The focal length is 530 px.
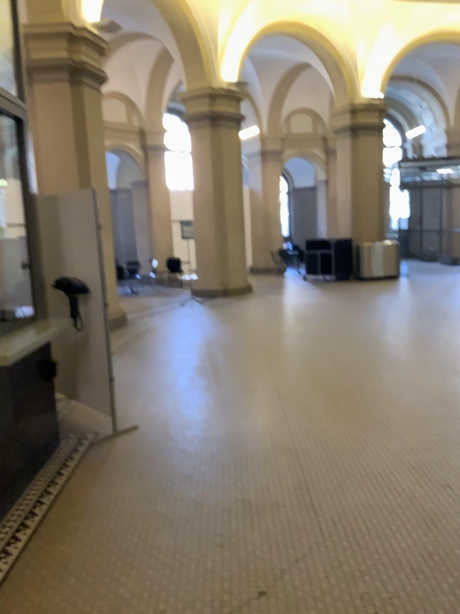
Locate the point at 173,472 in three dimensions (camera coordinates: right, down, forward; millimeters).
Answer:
(-362, 1061, 3447)

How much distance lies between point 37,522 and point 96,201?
7.56 ft

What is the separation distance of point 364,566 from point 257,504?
72 centimetres

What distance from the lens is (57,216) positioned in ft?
14.8

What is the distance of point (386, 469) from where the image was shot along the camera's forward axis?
10.9ft

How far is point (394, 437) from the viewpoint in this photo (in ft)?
12.5

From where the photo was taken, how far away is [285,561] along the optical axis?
2.51 m

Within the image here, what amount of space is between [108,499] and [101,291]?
1708 millimetres

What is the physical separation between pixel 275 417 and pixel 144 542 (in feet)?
5.88

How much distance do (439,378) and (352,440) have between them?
1.66 meters

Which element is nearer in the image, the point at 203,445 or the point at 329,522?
the point at 329,522

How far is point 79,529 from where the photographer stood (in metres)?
2.86

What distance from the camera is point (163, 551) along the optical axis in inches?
103

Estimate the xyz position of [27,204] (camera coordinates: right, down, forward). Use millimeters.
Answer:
(-1662, -841, 4358)

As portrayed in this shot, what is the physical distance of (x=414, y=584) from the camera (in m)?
2.32

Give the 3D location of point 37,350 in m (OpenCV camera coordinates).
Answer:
(-1.35, 0.31, 3.73)

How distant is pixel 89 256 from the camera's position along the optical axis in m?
4.11

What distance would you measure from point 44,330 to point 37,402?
50cm

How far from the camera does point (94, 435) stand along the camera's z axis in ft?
13.6
